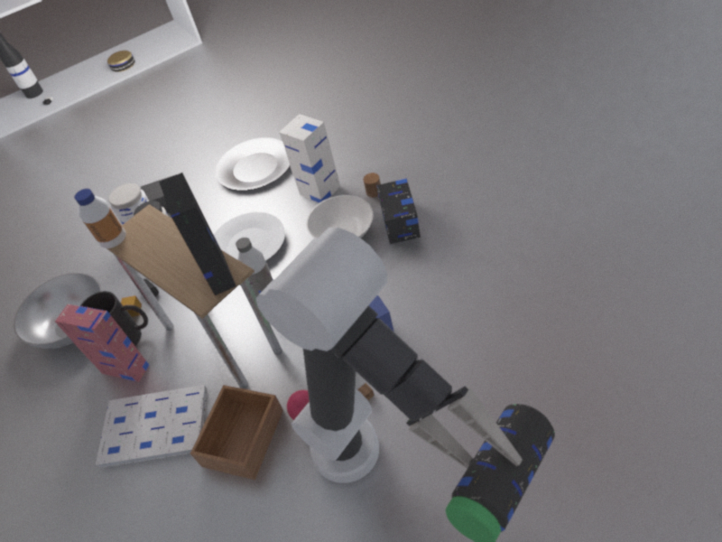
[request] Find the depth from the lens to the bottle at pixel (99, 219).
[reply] Approximately 1.06 m
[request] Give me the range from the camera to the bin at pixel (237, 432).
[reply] Approximately 1.11 m
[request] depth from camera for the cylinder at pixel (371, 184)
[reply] Approximately 1.43 m
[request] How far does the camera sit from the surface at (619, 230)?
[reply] Approximately 1.27 m
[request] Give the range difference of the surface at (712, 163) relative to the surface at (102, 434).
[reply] Approximately 0.20 m
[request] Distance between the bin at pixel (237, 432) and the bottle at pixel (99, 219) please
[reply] Approximately 0.44 m
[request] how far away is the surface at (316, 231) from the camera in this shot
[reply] Approximately 1.39 m
